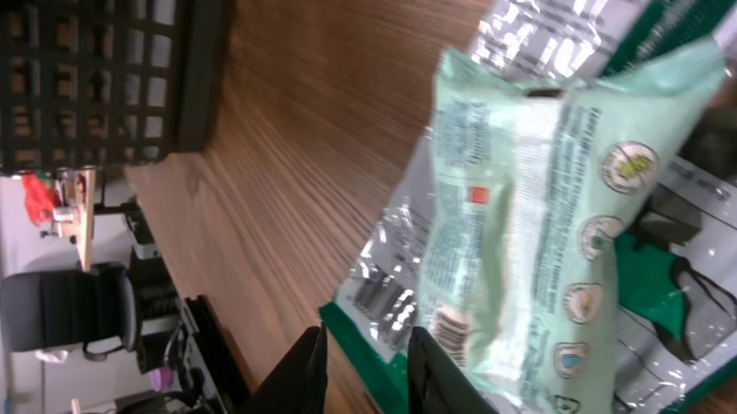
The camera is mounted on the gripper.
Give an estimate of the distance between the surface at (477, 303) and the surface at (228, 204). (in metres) 0.299 m
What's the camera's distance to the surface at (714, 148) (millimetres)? 104 mm
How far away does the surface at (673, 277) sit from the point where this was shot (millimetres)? 112 mm
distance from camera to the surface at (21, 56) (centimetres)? 27.1 cm
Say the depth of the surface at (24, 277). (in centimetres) 216.5 cm
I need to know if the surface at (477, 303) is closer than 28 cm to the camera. yep
